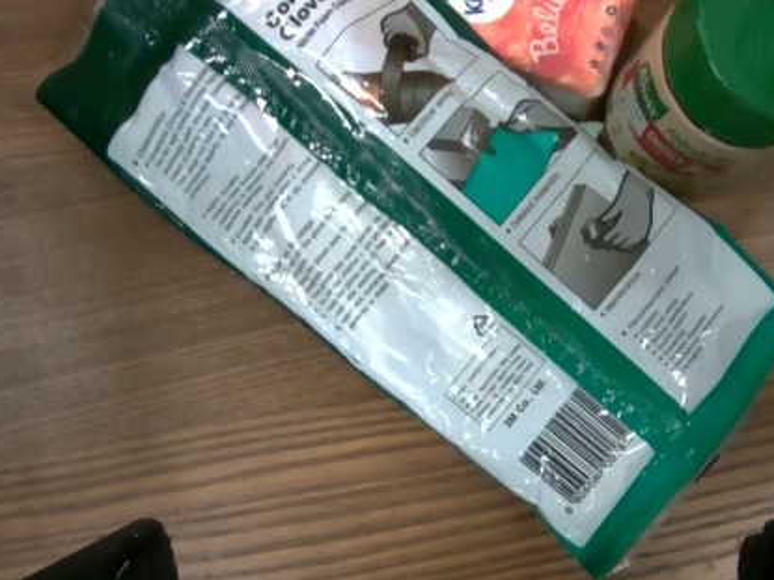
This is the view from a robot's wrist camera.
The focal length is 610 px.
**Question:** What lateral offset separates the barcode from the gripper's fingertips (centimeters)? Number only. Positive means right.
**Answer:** 4.0

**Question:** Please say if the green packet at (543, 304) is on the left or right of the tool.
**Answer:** right

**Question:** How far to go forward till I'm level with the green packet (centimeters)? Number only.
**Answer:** 13.5

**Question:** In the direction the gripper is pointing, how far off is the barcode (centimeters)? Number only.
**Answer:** 11.7

